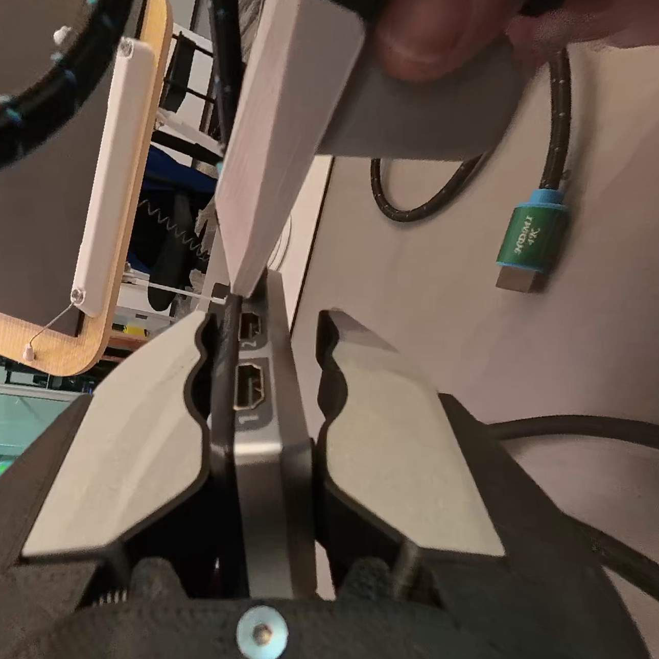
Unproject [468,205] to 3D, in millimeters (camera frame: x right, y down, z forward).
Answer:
(71, -65, 236)

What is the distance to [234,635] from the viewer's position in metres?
0.046

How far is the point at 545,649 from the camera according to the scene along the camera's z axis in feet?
0.178

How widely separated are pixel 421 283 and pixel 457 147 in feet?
0.501

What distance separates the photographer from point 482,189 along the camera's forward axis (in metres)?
0.231

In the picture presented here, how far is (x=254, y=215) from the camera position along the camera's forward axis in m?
0.095

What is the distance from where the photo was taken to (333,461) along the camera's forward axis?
7.5 cm

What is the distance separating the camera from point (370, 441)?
0.081 m

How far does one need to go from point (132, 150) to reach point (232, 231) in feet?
0.898

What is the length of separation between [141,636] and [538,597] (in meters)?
0.052

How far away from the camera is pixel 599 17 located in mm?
101

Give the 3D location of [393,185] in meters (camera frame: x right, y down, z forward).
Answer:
(0.040, -0.097, 0.292)

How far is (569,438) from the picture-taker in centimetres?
17.1

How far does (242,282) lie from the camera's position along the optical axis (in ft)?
0.360

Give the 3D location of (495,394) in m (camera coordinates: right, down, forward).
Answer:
(0.073, 0.030, 0.199)

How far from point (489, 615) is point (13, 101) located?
0.095 m
